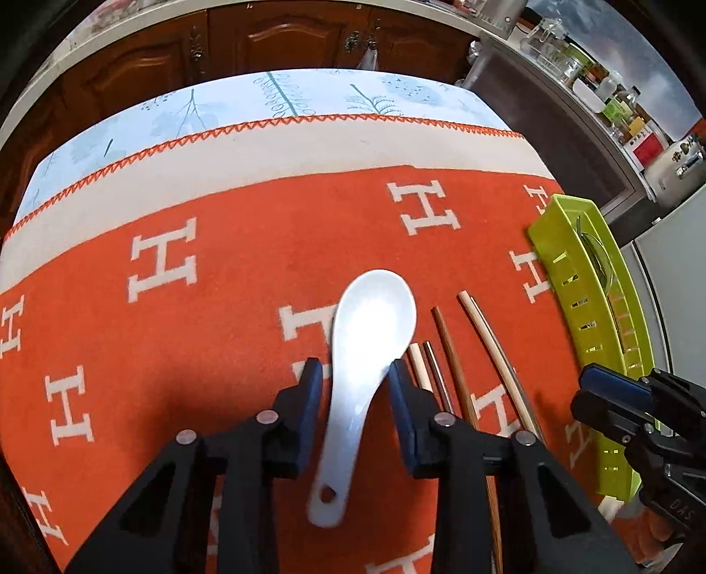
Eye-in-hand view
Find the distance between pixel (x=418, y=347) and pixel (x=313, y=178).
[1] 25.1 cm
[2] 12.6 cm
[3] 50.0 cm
2
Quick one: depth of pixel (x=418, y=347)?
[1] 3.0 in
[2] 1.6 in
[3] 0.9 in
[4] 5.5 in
4
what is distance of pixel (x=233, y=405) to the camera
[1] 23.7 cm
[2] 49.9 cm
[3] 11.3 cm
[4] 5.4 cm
3
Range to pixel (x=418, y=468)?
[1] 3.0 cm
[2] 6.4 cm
2
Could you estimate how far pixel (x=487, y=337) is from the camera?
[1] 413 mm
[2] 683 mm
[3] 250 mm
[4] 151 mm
4
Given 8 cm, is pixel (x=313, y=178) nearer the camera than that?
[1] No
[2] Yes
1
